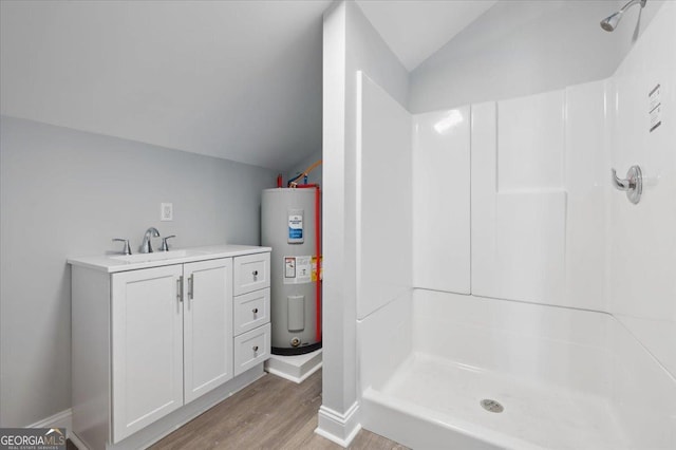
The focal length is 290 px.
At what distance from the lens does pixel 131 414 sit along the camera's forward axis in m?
1.34

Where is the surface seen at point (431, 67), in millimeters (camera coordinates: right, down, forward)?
(685, -1157, 2154)

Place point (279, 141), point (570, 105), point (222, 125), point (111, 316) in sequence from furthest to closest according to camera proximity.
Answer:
point (279, 141) → point (222, 125) → point (570, 105) → point (111, 316)

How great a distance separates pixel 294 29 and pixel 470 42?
1255 millimetres

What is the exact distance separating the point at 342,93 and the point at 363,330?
1200 millimetres

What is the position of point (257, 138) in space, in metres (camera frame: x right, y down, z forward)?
(-0.62, -0.66, 2.26)

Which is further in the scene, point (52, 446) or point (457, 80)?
point (457, 80)

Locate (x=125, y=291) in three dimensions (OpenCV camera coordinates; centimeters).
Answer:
(-95, 30, 132)

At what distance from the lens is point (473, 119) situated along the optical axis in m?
1.90

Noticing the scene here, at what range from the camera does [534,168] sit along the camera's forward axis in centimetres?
175

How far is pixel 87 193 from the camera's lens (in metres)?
1.58

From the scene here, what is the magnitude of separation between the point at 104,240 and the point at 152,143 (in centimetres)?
65

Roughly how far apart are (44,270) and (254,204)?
1412 mm

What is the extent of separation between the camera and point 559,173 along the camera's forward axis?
1.69 meters

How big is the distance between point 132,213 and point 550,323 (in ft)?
8.38

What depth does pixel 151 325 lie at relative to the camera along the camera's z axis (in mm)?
1421

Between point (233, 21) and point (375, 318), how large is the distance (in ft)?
5.51

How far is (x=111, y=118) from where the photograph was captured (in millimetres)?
1576

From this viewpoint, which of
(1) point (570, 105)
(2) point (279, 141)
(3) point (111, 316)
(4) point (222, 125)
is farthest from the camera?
(2) point (279, 141)

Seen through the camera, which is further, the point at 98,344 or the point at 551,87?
the point at 551,87

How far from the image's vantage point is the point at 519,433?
139cm

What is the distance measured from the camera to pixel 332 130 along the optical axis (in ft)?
4.81
